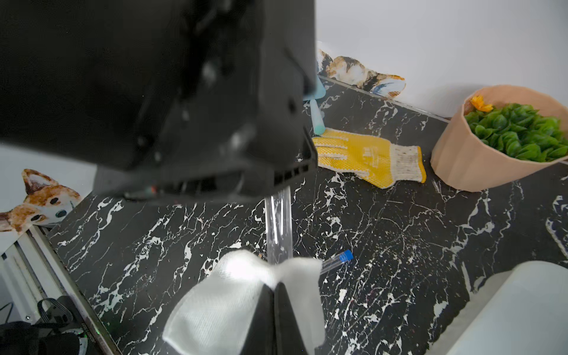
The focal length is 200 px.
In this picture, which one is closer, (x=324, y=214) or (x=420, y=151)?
(x=324, y=214)

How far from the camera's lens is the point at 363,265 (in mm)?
345

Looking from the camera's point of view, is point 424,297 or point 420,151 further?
point 420,151

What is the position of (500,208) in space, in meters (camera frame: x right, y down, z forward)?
(0.406, 0.048, 0.357)

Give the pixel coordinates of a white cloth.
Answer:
[233, 295]

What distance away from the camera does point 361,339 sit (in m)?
0.303

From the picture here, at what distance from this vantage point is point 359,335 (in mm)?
305

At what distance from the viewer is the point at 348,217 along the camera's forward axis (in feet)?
1.256

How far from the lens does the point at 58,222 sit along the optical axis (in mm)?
457

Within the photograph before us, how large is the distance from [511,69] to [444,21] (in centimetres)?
14.2

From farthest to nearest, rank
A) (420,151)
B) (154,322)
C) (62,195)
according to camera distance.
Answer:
(62,195) → (420,151) → (154,322)

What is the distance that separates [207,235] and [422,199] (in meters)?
0.428

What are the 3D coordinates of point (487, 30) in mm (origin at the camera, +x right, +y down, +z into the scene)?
(361, -236, 337)

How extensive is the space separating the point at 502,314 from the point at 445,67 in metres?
0.406

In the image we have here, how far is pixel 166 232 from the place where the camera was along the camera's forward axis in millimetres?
415

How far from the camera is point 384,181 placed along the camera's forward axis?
15.53 inches

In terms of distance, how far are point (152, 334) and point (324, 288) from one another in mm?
302

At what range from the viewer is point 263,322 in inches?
2.75
